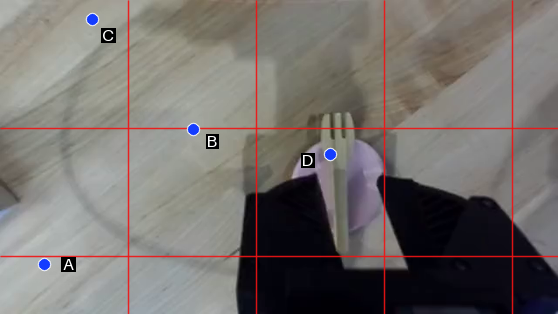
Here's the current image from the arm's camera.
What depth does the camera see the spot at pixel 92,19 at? It's 22.1 centimetres away.
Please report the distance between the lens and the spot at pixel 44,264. About 25.0 centimetres.
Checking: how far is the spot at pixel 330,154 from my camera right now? 24.2 centimetres, roughly.
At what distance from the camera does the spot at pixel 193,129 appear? Around 24.3 centimetres.
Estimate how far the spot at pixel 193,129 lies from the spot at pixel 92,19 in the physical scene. 10.1 centimetres
